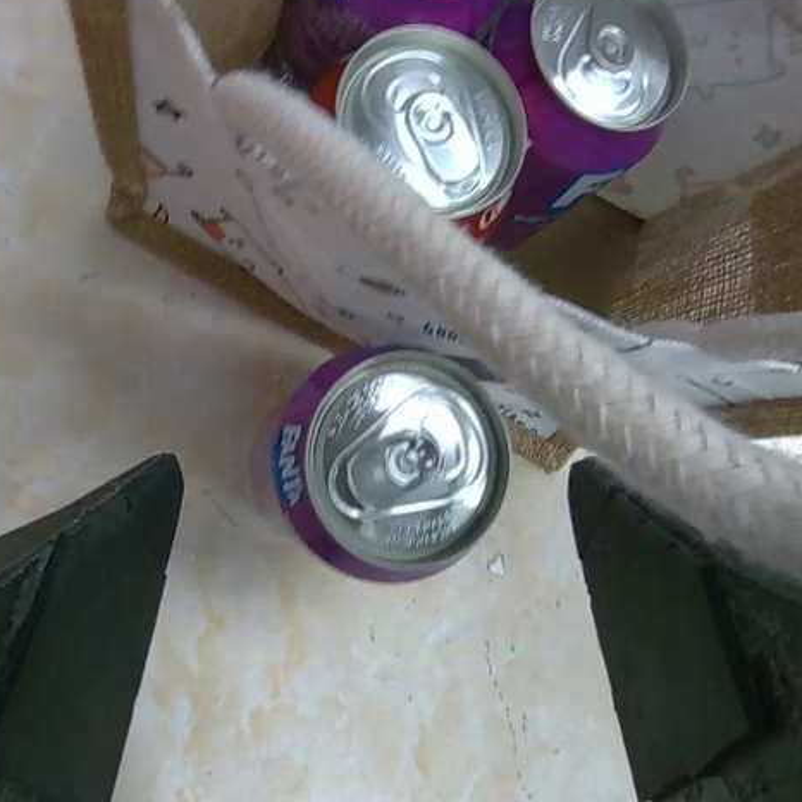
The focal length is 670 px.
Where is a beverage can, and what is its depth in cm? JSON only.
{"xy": [425, 97], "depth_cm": 17.8}
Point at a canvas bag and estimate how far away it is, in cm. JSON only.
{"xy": [763, 243], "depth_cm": 18.9}
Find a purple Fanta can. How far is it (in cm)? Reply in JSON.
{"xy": [591, 49], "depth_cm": 19.5}
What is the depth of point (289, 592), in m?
0.27
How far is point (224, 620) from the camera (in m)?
0.26
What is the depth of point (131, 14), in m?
0.14
